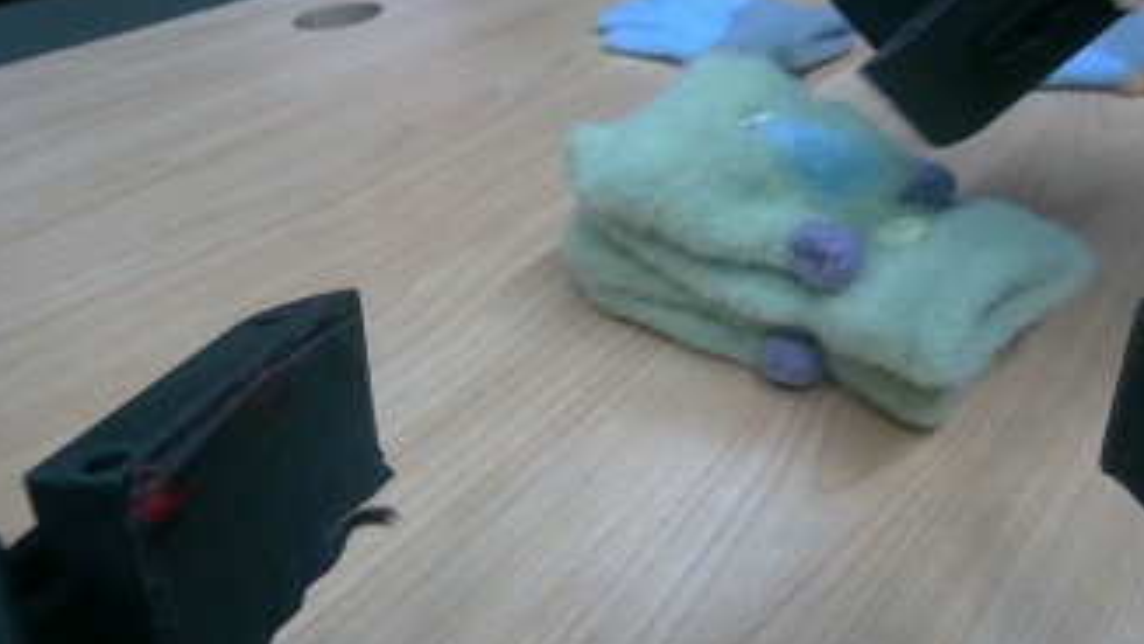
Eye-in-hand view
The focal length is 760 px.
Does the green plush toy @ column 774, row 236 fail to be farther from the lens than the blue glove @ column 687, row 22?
Yes

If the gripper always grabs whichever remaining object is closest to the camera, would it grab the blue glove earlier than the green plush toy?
No

